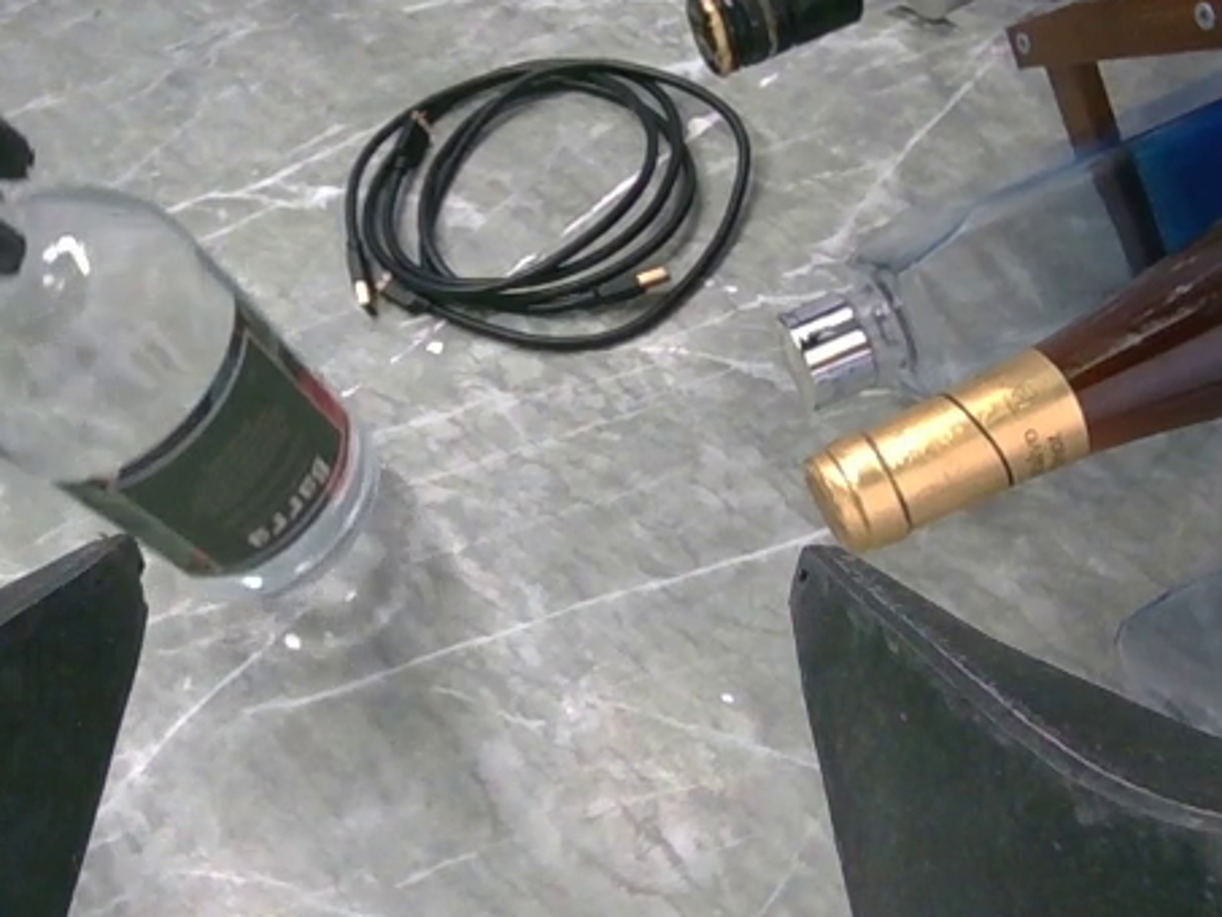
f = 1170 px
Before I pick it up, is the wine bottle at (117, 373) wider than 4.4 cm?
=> Yes
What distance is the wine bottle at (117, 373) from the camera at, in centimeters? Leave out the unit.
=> 33.2
